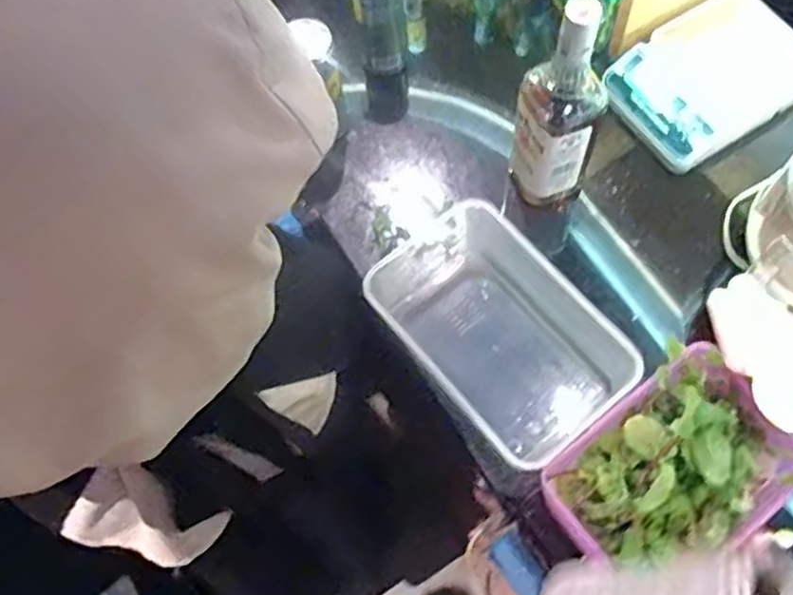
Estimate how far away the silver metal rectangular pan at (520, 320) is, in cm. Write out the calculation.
Opposite edges: (418, 234), (590, 427)
Actual span ≈ 26.8 cm
Apparent span = √((590 − 418)² + (427 − 234)²) = 259 px
Focal length ≈ 740 px
Distance from the camera = focal length × actual span / apparent span = 740 × 26.8 / 259 = 76.6 cm
